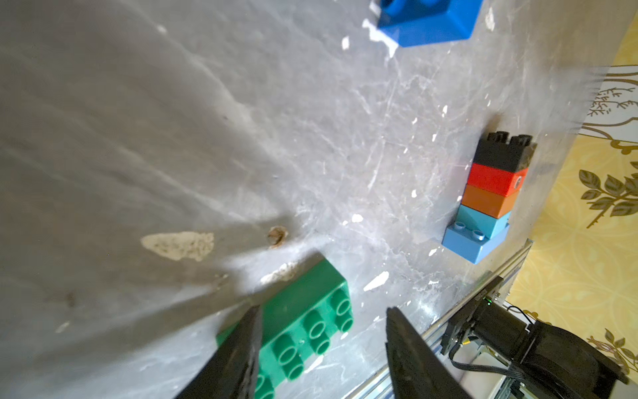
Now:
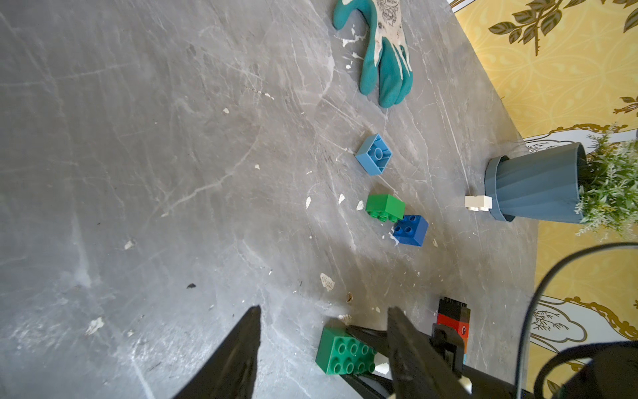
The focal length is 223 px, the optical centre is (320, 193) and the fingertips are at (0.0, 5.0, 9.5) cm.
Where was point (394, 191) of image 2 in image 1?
out of view
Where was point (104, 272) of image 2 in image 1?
out of view
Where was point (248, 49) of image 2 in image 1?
out of view
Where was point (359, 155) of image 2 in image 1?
out of view
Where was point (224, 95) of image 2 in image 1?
out of view
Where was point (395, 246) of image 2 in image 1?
[387, 62]
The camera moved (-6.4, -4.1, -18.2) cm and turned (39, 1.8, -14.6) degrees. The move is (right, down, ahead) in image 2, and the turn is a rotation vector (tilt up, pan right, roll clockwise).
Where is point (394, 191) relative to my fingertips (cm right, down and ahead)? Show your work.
Match in image 1: out of view, so can't triangulate
Depth by eye ~ 30.3 cm
Right of the camera = (x - centre x) * depth / focal length = (394 - 320) * 30.3 / 223 = 10.1 cm
Down from the camera = (y - centre y) * depth / focal length = (191 - 193) * 30.3 / 223 = -0.3 cm
Offset = (right, down, depth) - fingertips = (10.1, -0.3, 30.3) - (0.0, 5.0, 9.5) = (10.1, -5.3, 20.8) cm
Between the fingers? no
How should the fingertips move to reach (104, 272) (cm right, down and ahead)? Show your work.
Match in image 1: out of view, so can't triangulate
Depth by eye ~ 14.2 cm
Right of the camera ~ -13.8 cm
Down from the camera ~ 4.7 cm
Offset = (right, down, depth) - fingertips = (-13.8, 4.7, 14.2) - (0.0, 5.0, 9.5) = (-13.8, -0.3, 4.7) cm
Between the fingers? no
